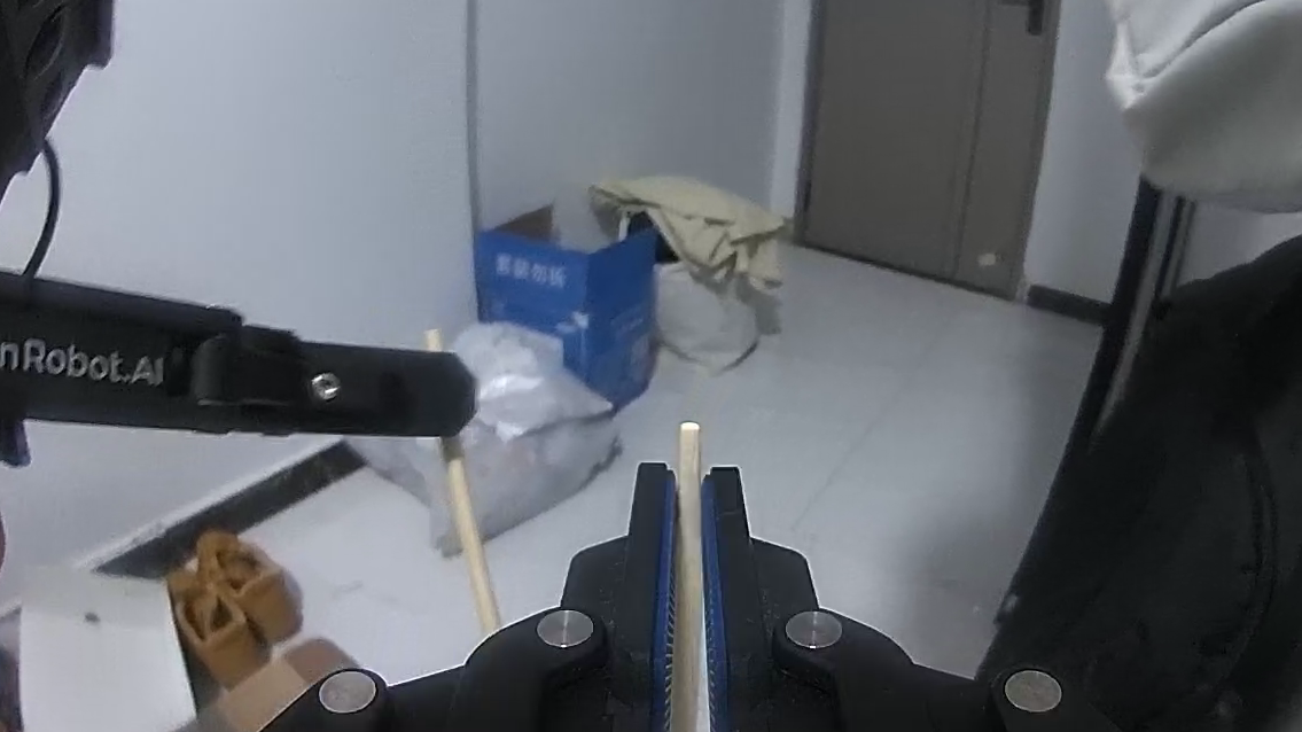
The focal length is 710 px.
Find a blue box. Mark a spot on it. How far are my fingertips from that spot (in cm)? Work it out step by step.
Where the fingertips would meet: at (697, 497), depth ≈ 12.9 cm
Blue box: at (587, 297), depth ≈ 129.3 cm
Ahead = object depth - fingertip depth = 129.3 - 12.9 = 116.4 cm
Right of the fingertips ≈ -19.1 cm
Down from the fingertips ≈ -4.5 cm
Total distance = √(ahead² + right² + down²) = √(116.4² + (-19.1)² + (-4.5)²) = 118.0 cm
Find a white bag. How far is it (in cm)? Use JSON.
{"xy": [1249, 17], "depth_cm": 15.0}
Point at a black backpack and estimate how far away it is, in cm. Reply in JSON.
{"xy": [1186, 571], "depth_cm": 22.7}
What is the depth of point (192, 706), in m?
0.607
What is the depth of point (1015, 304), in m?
2.187
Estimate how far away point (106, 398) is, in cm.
6.5
